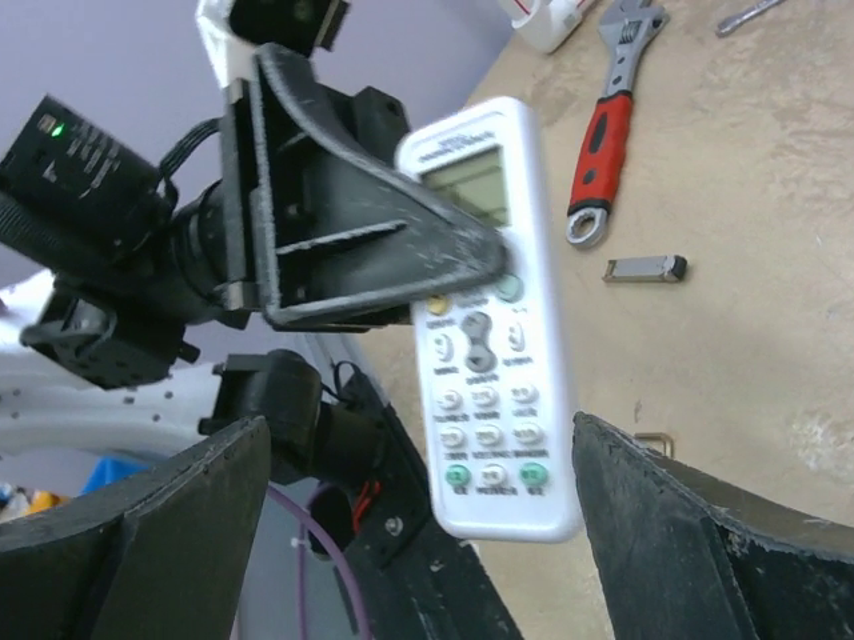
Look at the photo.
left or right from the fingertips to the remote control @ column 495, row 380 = Right.
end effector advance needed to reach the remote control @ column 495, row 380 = 2 cm.
